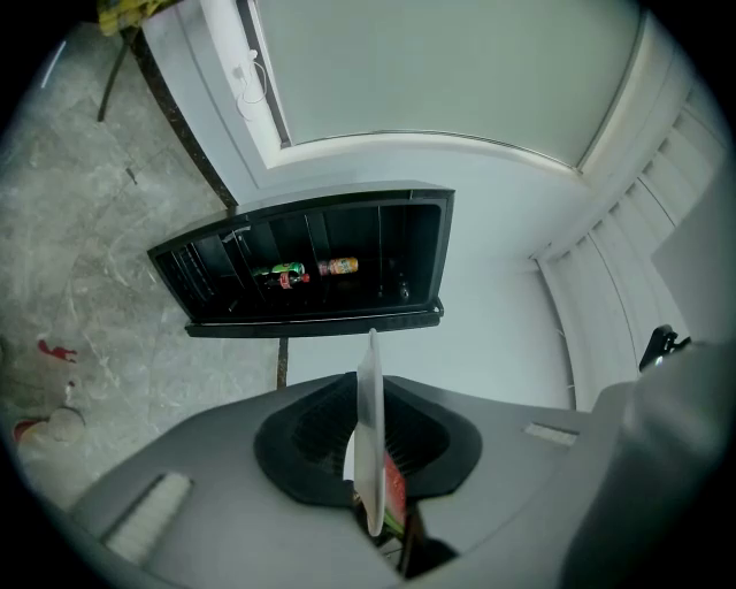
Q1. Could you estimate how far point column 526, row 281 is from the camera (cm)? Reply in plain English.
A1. Approximately 144.8 cm.

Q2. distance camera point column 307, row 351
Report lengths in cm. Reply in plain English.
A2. Point column 307, row 351 sits about 134.7 cm away.

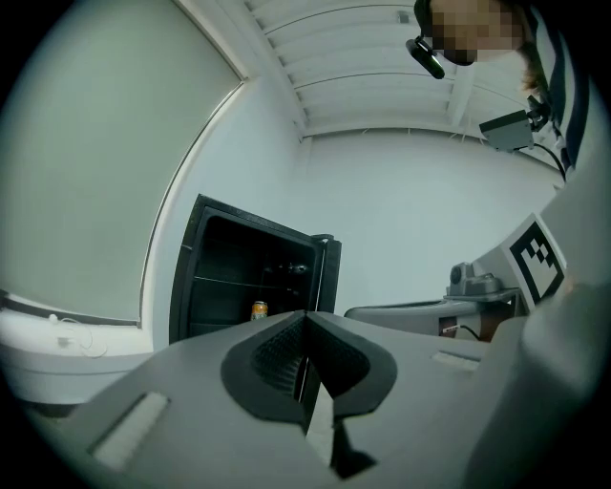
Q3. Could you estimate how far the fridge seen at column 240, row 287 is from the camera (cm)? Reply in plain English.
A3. Approximately 56.5 cm.

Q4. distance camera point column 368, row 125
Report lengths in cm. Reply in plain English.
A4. Point column 368, row 125 sits about 141.8 cm away.

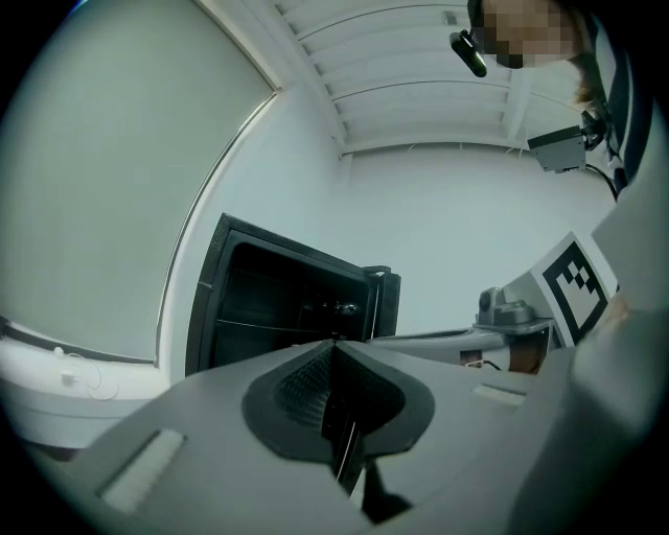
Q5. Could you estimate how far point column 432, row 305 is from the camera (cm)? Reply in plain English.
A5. Approximately 100.9 cm.

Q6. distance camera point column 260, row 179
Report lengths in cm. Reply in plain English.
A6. Point column 260, row 179 sits about 79.5 cm away.

